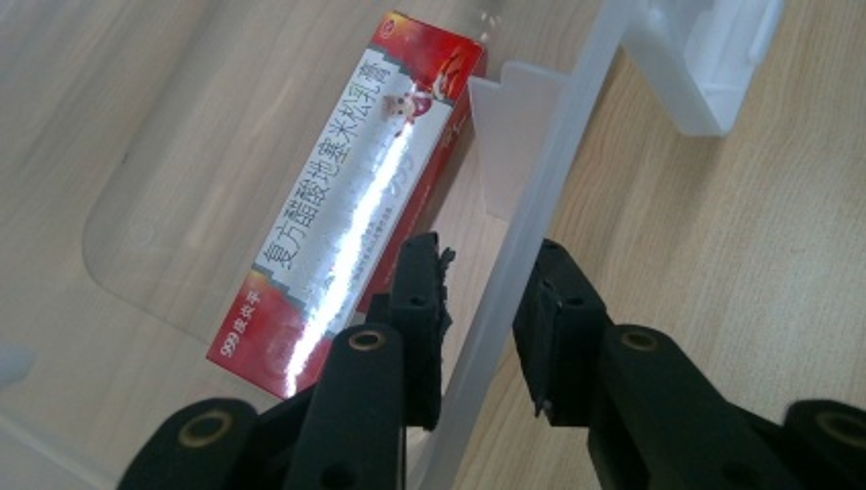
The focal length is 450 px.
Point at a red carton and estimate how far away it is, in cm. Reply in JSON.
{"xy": [374, 166], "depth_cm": 15.4}
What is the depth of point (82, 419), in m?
0.178
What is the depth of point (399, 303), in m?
0.079
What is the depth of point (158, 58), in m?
0.206
